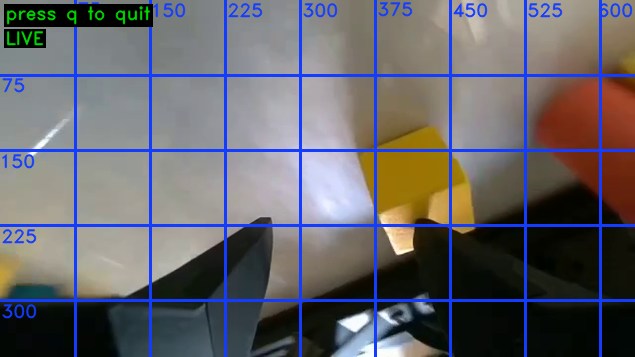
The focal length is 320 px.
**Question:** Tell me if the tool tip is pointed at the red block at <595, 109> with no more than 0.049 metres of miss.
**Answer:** no

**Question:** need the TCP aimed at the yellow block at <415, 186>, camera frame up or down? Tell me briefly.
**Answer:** Go up to aim at the yellow block at <415, 186>.

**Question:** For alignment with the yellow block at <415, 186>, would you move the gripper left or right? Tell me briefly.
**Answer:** right

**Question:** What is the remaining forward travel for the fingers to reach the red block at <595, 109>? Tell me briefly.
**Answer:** 0.017 metres ahead.

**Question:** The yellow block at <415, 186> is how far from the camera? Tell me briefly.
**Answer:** Approximately 0.106 metres.

